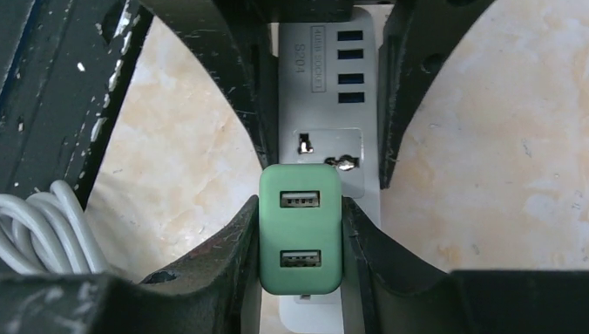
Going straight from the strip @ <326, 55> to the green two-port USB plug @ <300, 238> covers 10.3 cm.
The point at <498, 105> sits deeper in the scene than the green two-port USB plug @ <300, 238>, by 8.6 cm.
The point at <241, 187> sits 21.9 cm from the camera.
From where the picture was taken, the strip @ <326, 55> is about 18.3 cm away.
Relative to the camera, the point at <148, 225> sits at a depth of 22.6 cm.
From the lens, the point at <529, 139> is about 19.9 cm away.
